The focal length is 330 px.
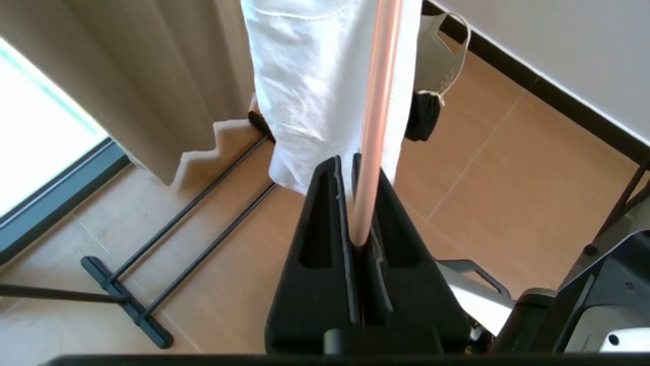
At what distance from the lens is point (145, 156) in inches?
38.43

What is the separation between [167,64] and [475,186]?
1.19 metres

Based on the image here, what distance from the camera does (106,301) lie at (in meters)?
0.94

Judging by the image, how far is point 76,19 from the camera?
626 millimetres

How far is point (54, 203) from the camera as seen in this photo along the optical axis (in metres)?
1.12

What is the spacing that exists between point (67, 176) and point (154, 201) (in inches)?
12.36

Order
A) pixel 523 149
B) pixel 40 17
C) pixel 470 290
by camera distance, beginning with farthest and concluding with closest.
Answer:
pixel 523 149 → pixel 470 290 → pixel 40 17

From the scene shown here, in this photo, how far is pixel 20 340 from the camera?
1.01 metres

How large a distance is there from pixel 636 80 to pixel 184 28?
1.61m

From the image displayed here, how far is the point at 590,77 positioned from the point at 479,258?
2.919ft

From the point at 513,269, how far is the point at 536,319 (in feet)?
3.31

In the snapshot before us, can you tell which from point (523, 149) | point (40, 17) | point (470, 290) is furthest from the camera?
point (523, 149)

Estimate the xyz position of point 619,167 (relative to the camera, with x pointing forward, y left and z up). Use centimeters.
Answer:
(141.3, -129.1, 7.2)

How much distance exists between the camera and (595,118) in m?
1.43

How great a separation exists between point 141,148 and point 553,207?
1.52 m

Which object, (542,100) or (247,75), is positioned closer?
(247,75)

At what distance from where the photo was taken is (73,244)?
3.700ft

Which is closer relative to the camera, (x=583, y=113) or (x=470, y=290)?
(x=470, y=290)

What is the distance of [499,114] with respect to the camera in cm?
148.6

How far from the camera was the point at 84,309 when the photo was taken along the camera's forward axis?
3.457 feet

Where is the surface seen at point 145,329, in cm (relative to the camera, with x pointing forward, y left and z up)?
(103.2, 55.2, -46.0)

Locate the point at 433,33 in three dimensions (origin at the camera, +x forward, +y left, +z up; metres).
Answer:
(1.218, -0.416, 0.560)
